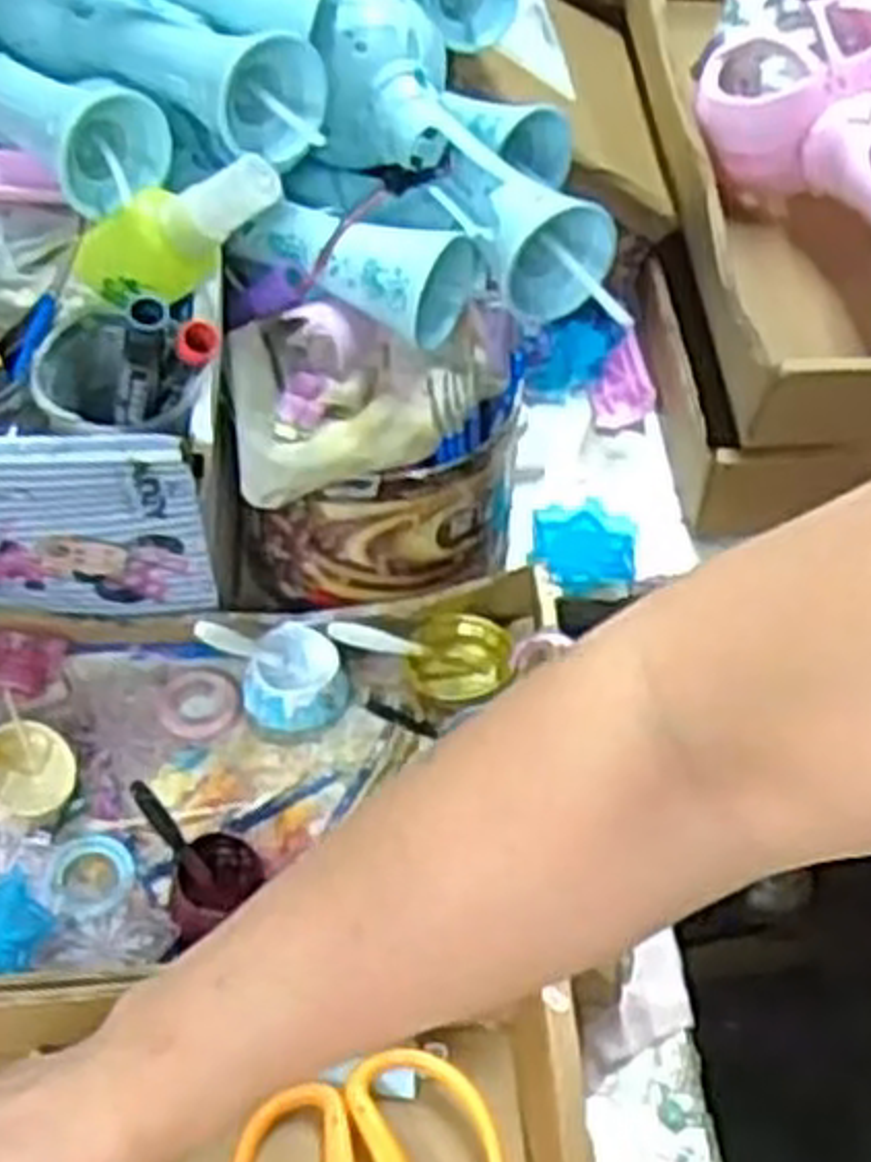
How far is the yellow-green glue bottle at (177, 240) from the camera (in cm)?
54.7
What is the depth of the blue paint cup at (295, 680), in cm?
65.5
